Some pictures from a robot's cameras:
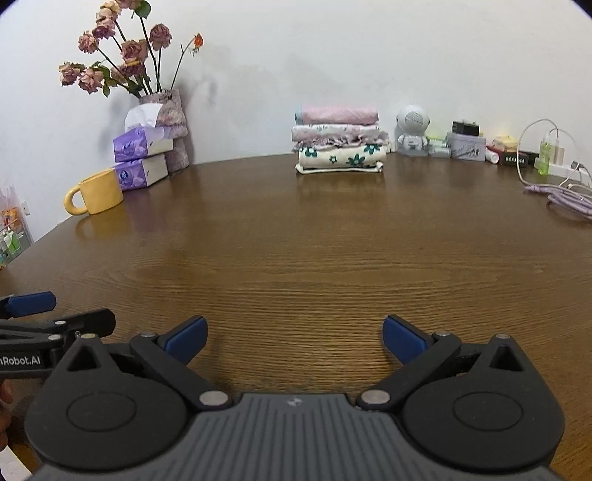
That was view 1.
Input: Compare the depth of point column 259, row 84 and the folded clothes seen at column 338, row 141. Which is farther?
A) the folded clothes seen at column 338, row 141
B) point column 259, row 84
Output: B)
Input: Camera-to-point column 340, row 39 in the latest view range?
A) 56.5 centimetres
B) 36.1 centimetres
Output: A)
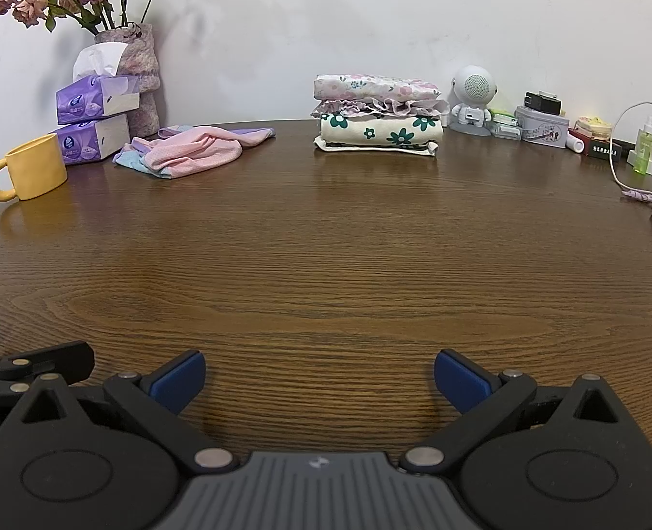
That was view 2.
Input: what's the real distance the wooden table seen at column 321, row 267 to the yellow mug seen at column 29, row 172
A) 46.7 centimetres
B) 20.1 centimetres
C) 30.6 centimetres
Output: A)
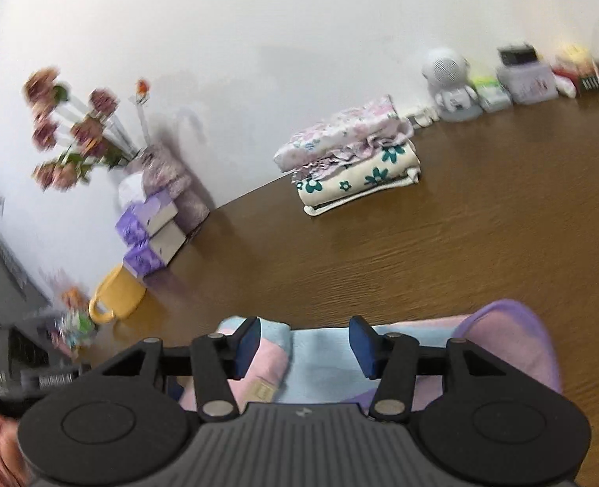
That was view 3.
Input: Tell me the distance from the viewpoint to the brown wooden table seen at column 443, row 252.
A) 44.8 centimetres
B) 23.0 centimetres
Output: B)
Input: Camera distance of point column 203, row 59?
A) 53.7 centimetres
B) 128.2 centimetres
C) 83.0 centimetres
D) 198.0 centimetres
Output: A)
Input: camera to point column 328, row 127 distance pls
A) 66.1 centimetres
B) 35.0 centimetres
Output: B)
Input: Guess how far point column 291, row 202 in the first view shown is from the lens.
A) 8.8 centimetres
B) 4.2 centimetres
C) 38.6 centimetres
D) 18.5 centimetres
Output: C)
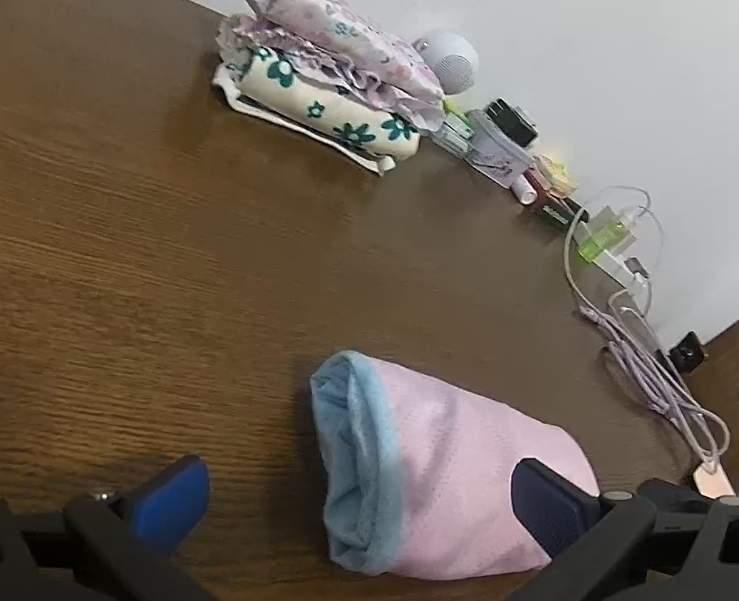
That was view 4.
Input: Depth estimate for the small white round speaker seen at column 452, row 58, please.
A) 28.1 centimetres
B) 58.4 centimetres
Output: B)
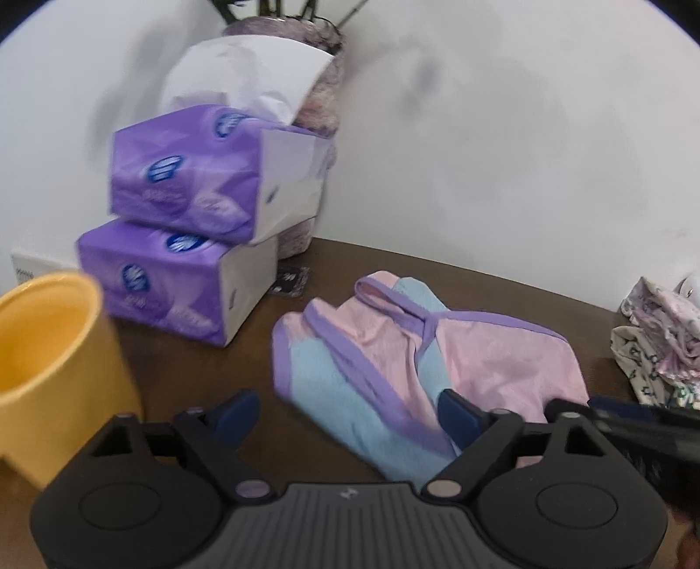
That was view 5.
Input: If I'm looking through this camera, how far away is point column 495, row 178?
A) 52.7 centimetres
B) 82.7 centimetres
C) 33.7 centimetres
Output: C)
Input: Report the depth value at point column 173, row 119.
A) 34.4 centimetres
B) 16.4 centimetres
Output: B)
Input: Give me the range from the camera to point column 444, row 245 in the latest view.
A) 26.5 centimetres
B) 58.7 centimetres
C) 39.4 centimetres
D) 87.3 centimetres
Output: C)
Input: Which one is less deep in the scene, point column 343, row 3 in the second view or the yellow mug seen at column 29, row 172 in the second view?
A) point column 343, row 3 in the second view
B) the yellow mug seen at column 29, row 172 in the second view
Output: B)
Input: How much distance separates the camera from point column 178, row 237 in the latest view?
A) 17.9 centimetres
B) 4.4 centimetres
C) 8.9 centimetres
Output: A)
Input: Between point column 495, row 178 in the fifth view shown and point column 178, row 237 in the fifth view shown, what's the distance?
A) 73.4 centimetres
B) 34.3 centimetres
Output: B)
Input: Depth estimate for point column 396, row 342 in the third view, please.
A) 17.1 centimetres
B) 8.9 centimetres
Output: B)
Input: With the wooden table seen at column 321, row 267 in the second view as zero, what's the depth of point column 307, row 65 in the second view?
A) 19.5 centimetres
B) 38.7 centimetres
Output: B)
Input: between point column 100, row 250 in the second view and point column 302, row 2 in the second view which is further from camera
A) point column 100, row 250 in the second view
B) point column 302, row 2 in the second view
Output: B)
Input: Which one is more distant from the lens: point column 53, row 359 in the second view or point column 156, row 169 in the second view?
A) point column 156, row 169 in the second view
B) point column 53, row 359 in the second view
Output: A)
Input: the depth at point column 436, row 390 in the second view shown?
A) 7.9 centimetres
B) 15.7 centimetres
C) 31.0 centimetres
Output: B)
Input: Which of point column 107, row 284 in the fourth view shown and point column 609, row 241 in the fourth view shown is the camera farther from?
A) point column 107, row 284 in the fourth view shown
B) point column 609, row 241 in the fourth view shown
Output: B)
